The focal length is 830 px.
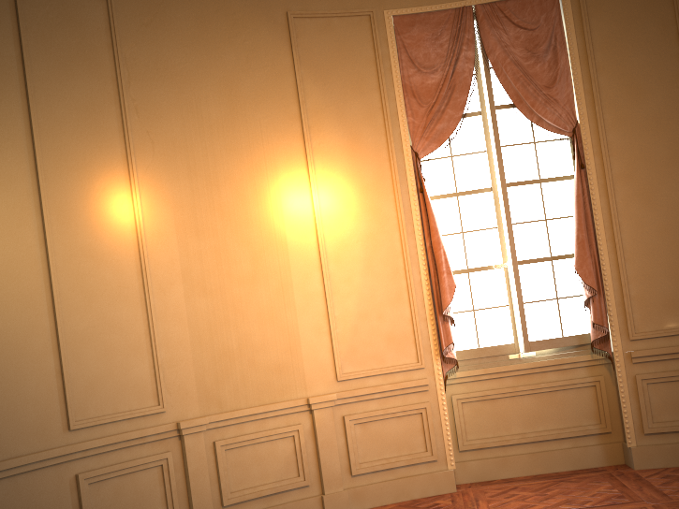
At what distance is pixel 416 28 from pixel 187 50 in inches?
70.5

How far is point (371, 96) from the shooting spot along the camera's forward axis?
6.50 meters

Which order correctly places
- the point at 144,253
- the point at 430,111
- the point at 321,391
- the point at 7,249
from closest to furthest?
the point at 7,249 → the point at 144,253 → the point at 321,391 → the point at 430,111

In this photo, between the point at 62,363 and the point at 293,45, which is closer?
the point at 62,363

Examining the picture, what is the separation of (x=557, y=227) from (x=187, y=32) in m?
3.16

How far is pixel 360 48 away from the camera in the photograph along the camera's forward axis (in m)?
6.53

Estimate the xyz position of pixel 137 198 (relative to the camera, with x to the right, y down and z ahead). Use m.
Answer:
(-1.34, -0.37, 5.56)

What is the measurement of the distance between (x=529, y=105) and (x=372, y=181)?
1.35m

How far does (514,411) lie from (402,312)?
1.22 m

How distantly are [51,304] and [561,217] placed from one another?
12.7 ft

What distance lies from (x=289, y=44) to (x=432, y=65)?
1116 millimetres

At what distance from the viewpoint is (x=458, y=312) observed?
6.61 m

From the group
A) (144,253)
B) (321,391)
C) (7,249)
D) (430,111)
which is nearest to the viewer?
(7,249)

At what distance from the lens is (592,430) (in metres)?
6.41

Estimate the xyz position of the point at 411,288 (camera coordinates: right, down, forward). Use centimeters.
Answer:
(55, 26, 636)

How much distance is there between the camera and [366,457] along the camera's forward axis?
20.2 ft

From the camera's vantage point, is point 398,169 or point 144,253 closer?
point 144,253

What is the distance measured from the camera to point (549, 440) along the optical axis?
6470mm

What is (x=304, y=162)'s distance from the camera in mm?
6297

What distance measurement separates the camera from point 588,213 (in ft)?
20.6

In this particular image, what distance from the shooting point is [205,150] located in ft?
19.6

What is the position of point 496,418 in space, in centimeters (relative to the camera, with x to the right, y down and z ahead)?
(125, 131, 652)

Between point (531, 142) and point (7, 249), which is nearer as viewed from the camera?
point (7, 249)
